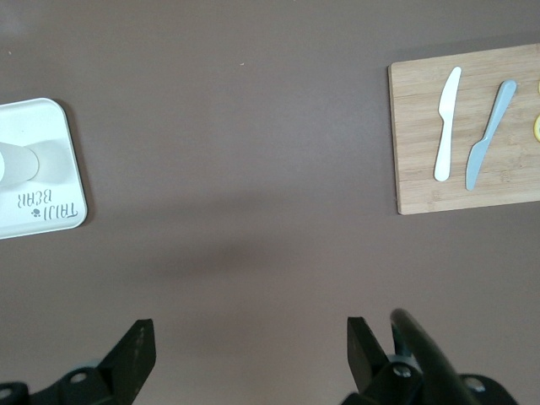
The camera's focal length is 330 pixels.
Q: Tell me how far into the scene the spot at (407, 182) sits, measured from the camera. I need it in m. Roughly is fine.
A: approximately 0.52m
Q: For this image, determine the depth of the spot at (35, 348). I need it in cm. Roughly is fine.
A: approximately 60cm
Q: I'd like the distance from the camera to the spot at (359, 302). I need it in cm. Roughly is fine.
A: approximately 56cm
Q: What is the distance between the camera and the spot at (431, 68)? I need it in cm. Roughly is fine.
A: approximately 49cm
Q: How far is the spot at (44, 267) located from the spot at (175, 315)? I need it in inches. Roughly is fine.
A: approximately 10in
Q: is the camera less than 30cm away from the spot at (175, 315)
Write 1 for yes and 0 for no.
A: 0
